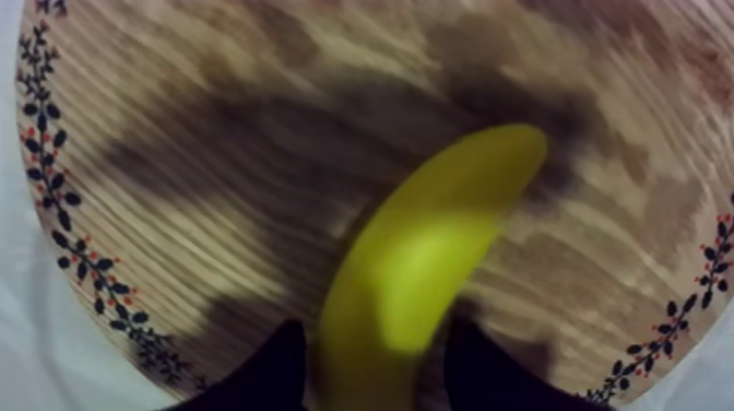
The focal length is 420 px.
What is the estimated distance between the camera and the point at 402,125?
130 millimetres

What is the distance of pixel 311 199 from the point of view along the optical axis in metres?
0.140

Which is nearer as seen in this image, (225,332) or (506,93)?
(506,93)

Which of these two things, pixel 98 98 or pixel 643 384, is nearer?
pixel 98 98

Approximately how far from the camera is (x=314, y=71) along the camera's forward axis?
12.4 centimetres

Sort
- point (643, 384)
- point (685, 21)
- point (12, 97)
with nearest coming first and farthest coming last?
point (685, 21), point (12, 97), point (643, 384)

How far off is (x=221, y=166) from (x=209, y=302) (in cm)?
5.6

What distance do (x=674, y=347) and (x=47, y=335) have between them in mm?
320

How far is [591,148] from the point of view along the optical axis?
5.09 inches

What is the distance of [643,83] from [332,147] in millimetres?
110

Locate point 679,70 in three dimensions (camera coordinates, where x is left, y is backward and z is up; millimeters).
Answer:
(-113, -116, 50)

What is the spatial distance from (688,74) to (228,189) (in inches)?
6.78

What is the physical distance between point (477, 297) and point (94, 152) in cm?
15.6

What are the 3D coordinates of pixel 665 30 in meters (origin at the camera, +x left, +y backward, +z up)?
(-0.107, -0.113, 0.064)

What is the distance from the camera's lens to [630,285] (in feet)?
0.475

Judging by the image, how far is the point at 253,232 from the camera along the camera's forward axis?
0.142 metres

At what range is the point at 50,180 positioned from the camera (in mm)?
143

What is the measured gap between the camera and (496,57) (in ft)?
0.395

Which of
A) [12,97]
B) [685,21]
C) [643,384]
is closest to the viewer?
[685,21]

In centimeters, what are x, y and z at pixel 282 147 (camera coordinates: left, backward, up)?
(2.7, -13.4, 2.0)

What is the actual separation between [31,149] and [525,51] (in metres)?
0.197

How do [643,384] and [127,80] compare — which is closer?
[127,80]

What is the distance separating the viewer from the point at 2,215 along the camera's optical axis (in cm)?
15.0
